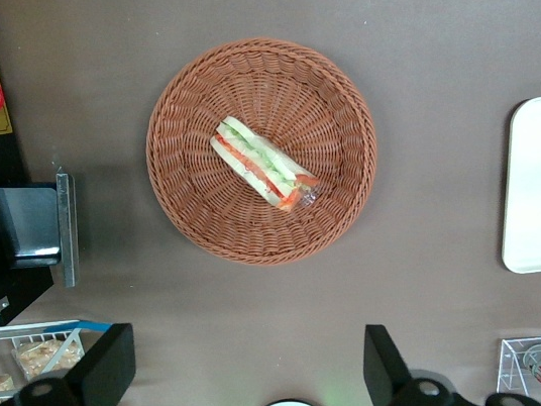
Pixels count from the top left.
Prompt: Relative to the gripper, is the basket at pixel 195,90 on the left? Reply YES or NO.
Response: YES

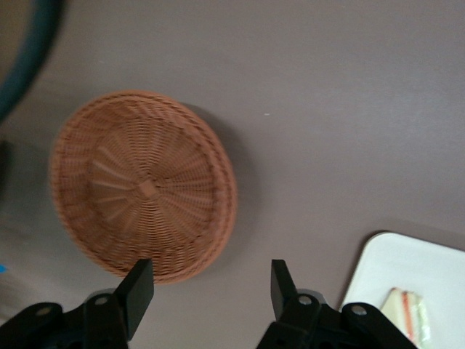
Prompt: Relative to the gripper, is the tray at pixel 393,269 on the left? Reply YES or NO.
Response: NO

